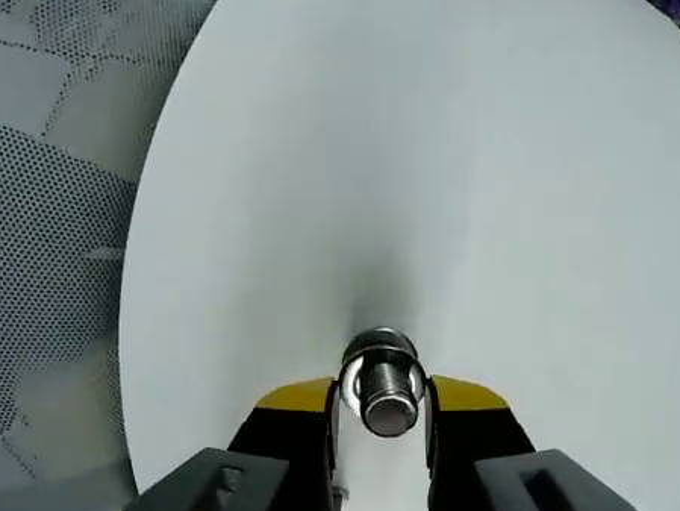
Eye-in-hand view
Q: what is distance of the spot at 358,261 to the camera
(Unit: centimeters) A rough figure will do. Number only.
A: 17
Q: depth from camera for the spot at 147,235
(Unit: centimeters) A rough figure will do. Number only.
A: 17
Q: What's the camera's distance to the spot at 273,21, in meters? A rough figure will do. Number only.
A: 0.17
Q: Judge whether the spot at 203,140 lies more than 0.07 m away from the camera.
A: Yep.
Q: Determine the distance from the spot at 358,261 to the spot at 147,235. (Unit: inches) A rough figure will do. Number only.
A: 5
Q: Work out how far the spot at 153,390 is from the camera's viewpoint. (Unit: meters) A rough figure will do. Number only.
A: 0.17
